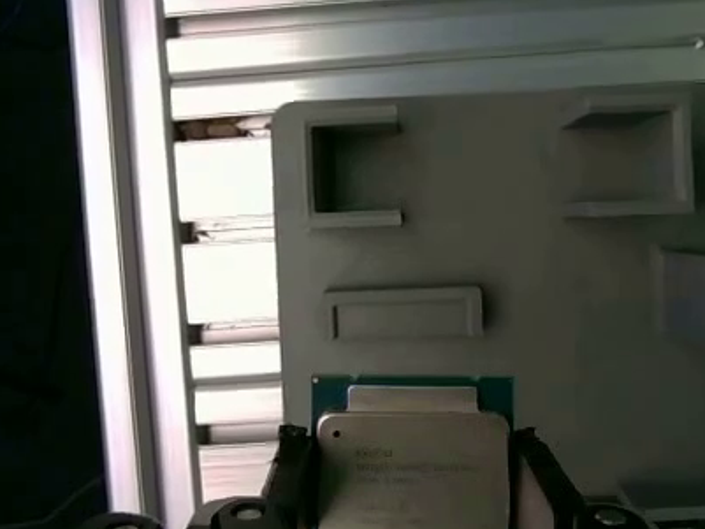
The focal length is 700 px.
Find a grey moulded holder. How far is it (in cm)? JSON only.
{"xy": [621, 139], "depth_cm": 25.8}
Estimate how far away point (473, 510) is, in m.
0.15
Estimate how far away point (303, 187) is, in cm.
22.2
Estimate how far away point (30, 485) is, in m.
1.13
